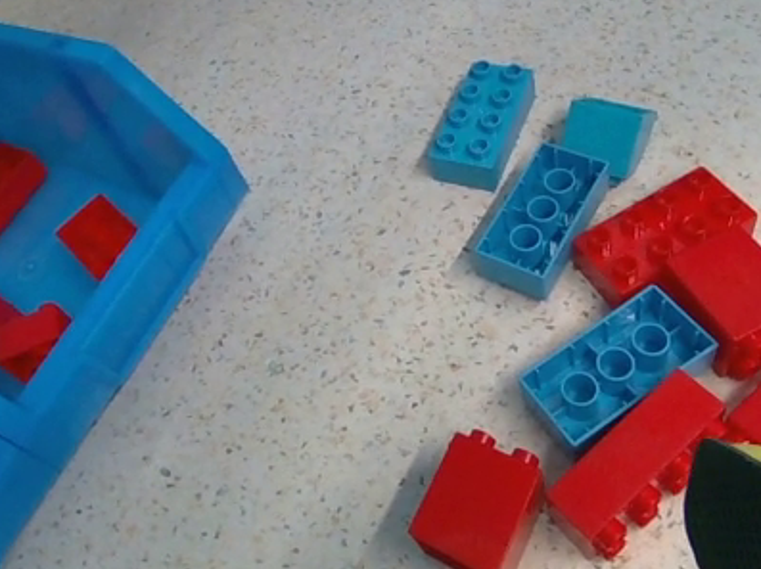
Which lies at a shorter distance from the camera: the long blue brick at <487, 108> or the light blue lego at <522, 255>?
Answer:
The light blue lego.
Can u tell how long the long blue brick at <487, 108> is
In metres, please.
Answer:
~0.064m.
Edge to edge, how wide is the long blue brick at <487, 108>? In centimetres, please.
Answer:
~3.6cm.
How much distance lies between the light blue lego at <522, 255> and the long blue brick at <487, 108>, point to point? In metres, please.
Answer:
~0.086m.
